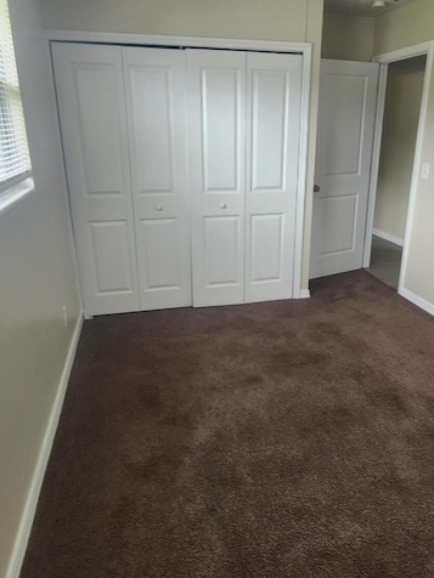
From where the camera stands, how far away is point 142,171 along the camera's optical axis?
9.94 ft

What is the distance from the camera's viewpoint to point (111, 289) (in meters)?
3.33

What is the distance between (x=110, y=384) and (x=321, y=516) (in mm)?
1418

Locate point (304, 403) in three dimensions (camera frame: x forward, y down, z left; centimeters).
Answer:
(227, 63, -50)

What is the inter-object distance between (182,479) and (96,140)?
2.29 m

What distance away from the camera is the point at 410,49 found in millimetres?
3040

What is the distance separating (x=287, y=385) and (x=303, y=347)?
458mm

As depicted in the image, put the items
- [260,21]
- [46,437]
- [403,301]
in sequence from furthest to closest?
[403,301] > [260,21] > [46,437]

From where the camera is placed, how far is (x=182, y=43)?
275 centimetres

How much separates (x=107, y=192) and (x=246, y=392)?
178 centimetres

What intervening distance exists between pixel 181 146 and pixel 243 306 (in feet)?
4.65

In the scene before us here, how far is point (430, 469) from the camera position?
181 centimetres

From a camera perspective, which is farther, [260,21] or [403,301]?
[403,301]

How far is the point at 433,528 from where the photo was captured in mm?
1555

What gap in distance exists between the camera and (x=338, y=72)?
3.31m

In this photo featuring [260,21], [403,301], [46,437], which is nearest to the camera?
[46,437]

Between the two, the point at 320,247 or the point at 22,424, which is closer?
the point at 22,424

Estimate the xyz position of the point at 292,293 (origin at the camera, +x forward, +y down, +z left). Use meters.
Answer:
(3.58, 0.02, -0.69)

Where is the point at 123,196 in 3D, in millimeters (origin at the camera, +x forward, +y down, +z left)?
(3070, -720, 694)

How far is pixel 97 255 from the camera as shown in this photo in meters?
3.21

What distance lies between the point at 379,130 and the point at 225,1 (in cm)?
185

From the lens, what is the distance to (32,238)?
204 cm

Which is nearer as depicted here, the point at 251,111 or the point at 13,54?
the point at 13,54
